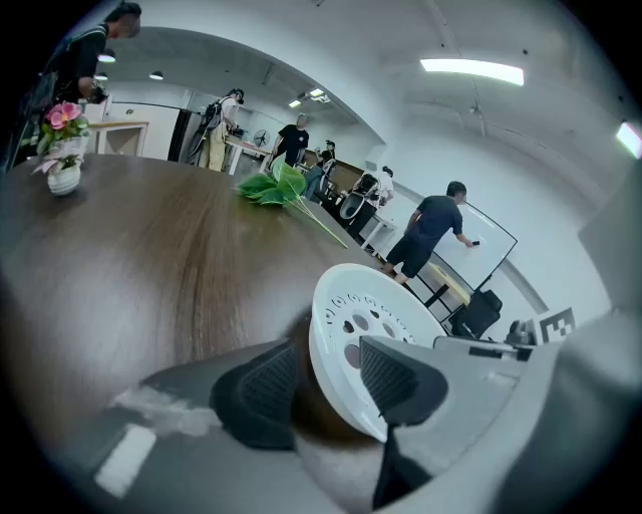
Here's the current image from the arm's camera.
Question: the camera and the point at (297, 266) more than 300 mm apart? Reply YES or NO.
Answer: NO

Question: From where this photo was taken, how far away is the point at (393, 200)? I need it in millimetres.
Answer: 2708 mm

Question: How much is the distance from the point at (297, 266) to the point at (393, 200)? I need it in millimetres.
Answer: 3086 mm

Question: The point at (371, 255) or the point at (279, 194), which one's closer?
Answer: the point at (279, 194)

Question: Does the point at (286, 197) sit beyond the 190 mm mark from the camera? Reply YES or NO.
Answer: YES

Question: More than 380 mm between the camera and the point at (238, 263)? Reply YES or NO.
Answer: NO

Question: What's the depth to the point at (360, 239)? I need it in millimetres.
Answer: 3313 mm

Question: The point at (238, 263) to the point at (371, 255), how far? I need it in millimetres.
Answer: 2925 mm

